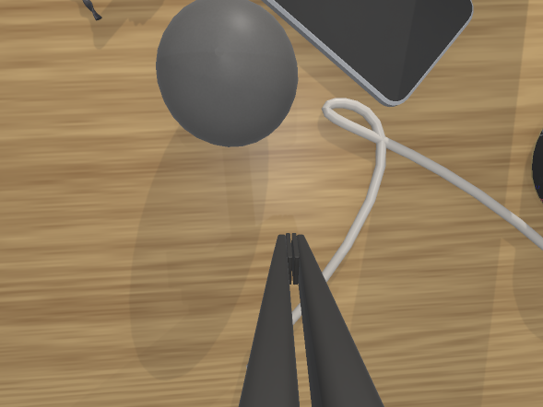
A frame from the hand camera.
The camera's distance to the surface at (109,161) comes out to 17.5cm.
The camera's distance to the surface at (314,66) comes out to 17.0cm.
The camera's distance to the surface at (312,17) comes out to 15.8cm.
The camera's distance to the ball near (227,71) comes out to 10.7cm.
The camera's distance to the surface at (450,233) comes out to 18.8cm.
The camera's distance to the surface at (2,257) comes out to 18.1cm.
